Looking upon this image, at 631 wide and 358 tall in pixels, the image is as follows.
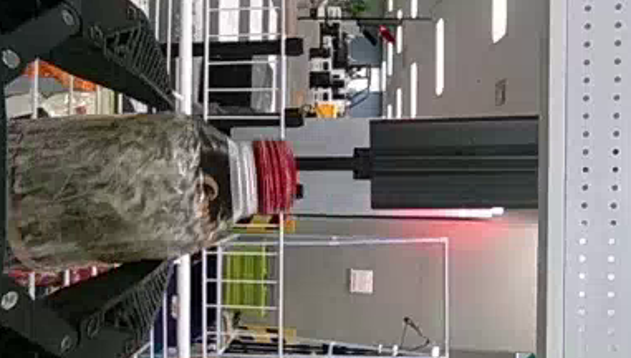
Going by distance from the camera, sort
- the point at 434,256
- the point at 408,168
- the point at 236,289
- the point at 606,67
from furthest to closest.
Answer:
the point at 434,256 > the point at 236,289 > the point at 408,168 > the point at 606,67

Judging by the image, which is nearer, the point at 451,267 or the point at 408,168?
the point at 408,168

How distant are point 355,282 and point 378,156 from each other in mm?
936

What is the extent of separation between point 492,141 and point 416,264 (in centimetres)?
87.7

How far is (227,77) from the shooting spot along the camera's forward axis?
1948 mm

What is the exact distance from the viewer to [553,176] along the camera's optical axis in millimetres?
324

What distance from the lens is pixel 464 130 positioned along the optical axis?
125.1 centimetres

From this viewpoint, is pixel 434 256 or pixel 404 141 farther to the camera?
pixel 434 256

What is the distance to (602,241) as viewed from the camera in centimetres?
32.3

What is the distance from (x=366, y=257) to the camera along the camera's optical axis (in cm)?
192.0

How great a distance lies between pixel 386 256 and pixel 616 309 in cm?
161.5

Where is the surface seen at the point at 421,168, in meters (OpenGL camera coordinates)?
(0.357, 0.036, -1.219)

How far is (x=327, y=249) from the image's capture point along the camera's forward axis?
1.95 m

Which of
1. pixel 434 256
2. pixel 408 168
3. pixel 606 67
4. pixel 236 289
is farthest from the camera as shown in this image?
pixel 434 256

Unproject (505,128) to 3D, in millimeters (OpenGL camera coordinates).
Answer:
(647, 172, -1230)

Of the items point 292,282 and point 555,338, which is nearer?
point 555,338

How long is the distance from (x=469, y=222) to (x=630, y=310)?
1.69 m

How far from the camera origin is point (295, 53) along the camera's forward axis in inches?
58.20

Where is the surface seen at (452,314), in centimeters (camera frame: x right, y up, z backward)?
(72.8, -71.7, -191.1)

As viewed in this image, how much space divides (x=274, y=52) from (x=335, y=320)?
139.1 centimetres

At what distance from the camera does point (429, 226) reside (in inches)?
75.83

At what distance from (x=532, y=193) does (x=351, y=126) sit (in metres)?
0.99

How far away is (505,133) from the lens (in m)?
1.23
